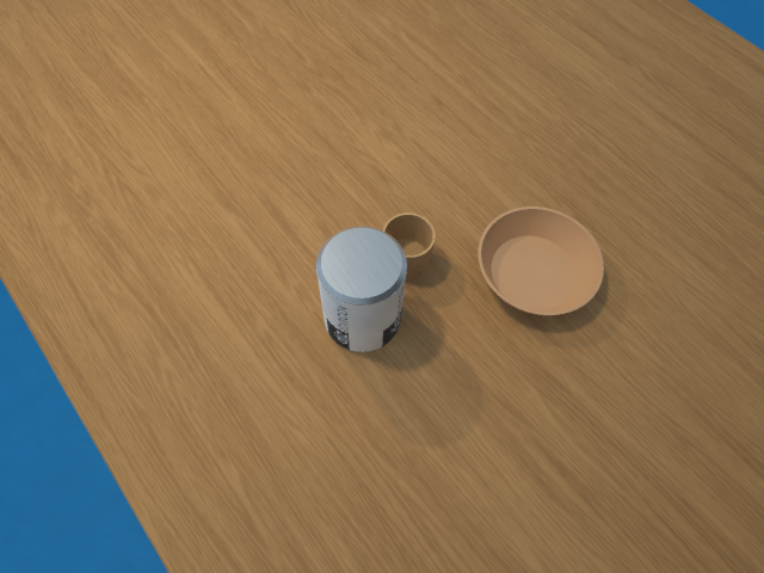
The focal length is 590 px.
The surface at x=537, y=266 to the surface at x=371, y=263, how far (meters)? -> 0.208 metres.
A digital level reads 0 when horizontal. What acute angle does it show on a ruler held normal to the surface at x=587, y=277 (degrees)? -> 30 degrees.
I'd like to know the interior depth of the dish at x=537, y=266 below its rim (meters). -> 0.027 metres.
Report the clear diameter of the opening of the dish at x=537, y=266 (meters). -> 0.116 metres.
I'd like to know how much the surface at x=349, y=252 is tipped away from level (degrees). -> 0 degrees.
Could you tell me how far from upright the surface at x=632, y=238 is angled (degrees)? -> 90 degrees.
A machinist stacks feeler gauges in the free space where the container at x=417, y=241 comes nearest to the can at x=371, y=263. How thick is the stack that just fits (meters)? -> 0.016 metres.
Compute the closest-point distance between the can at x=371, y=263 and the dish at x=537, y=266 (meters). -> 0.082 metres.
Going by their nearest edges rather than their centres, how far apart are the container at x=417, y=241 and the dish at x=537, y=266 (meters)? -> 0.044 metres.
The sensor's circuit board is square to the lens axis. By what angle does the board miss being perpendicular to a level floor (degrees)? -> 62 degrees.
